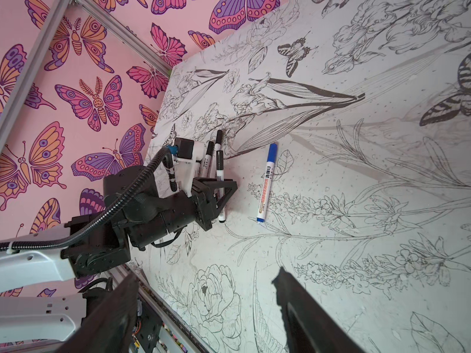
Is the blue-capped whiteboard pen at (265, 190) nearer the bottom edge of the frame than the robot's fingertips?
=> no
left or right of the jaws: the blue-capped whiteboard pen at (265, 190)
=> right
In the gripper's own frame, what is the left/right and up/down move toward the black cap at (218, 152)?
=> 1.1in to the right; 2.2in down
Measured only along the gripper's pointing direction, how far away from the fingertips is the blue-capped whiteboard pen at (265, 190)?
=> approx. 9.3in
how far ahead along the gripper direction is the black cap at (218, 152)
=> approx. 11.8in
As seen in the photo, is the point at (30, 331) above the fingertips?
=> no
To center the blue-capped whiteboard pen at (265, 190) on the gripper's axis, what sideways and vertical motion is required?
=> 4.2in to the right; 3.8in down
